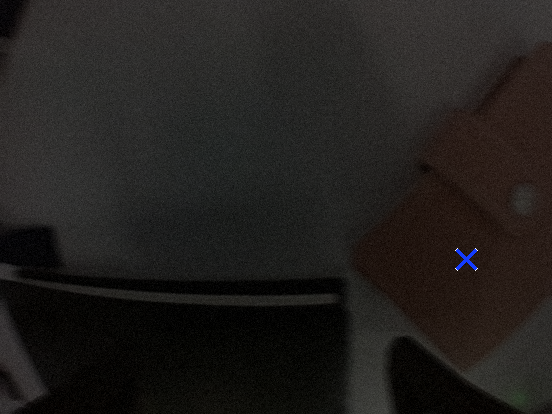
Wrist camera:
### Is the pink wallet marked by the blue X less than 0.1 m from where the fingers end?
yep

